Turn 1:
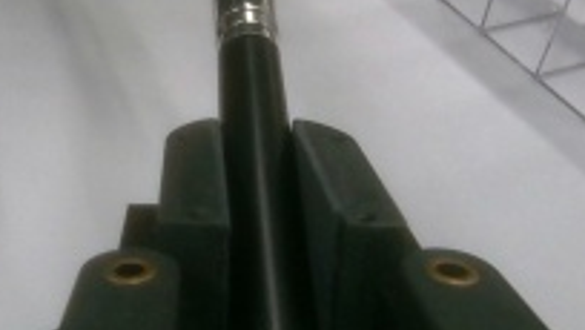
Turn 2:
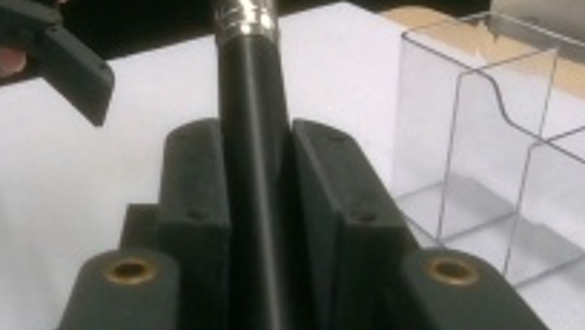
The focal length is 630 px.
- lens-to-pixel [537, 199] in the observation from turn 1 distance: 264 mm.
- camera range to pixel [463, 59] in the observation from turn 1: 327 mm.
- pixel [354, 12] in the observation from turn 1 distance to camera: 349 mm.
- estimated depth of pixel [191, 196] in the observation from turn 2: 78 mm.
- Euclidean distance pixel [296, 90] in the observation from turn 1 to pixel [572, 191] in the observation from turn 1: 121 mm.
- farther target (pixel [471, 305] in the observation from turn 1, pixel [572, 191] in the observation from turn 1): Pixel [572, 191] in the observation from turn 1.
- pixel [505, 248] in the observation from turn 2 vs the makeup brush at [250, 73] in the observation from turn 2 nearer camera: The makeup brush at [250, 73] in the observation from turn 2.
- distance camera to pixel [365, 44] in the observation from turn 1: 328 mm.
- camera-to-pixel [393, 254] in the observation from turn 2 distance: 75 mm.
